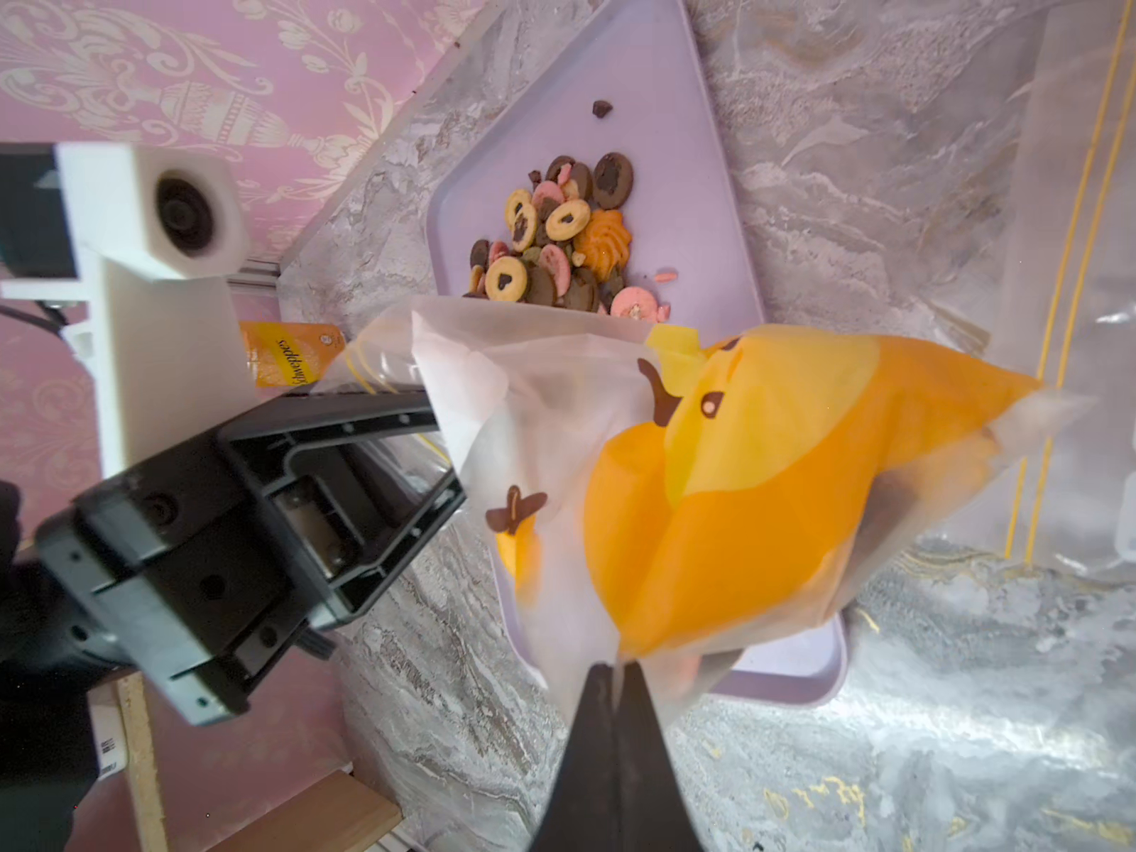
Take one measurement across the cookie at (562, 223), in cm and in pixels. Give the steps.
Real span ≈ 3.1 cm
Edges: (547, 236), (588, 204)
Span in the image = sqrt((588 - 547)^2 + (236 - 204)^2) = 52 px
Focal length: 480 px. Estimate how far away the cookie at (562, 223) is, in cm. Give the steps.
Distance from the camera = focal length * real span / span in the image = 480 * 3.1 / 52 = 28.6 cm
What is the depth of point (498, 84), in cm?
36.6
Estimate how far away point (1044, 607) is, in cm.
19.1
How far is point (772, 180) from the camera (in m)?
0.24
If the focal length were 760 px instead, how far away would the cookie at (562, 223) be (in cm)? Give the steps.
Distance from the camera = focal length * real span / span in the image = 760 * 3.1 / 52 = 45.3 cm
